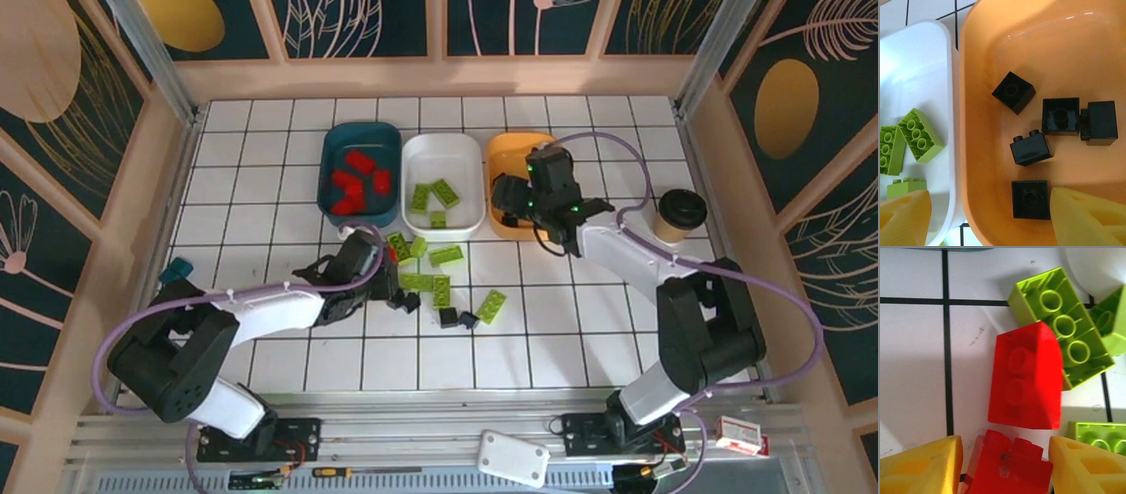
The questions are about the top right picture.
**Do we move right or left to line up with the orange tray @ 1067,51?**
right

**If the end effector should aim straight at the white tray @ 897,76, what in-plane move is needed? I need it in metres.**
left 0.14 m / up 0.00 m

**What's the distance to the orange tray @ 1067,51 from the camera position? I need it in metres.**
0.22 m

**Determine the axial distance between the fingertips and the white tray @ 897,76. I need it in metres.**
0.24 m

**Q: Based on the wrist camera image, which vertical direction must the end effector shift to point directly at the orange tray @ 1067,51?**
up

